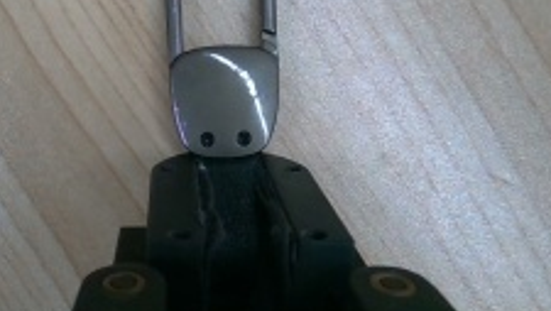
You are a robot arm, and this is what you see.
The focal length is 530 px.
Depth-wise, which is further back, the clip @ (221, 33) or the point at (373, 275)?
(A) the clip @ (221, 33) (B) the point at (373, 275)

(A) the clip @ (221, 33)

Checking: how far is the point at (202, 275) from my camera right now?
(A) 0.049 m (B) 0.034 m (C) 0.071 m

(C) 0.071 m

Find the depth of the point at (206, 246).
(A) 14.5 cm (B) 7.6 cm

(B) 7.6 cm

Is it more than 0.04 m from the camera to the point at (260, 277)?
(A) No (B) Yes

(B) Yes

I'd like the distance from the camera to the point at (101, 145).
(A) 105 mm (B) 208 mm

(A) 105 mm

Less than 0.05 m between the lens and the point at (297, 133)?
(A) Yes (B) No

(B) No

